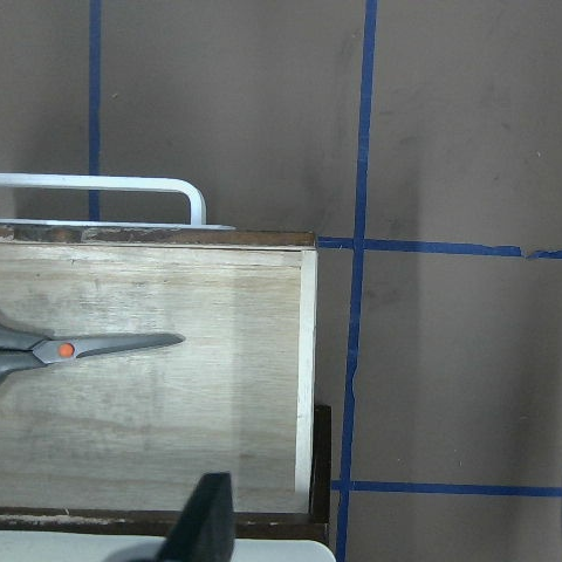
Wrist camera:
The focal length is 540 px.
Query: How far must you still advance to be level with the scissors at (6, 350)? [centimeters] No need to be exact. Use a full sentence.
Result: Counting only the direction the gripper points, the scissors at (6, 350) is ahead of the jaw tips by 22cm.
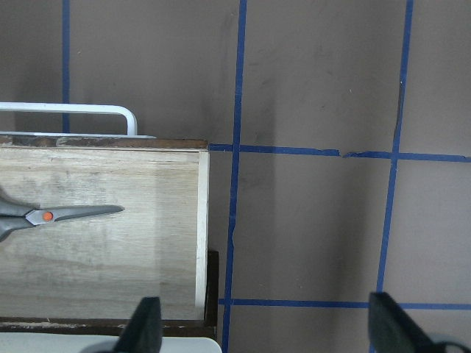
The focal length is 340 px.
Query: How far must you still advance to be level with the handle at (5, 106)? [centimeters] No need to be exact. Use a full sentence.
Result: Counting only the direction the gripper points, the handle at (5, 106) is ahead of the jaw tips by 19cm.
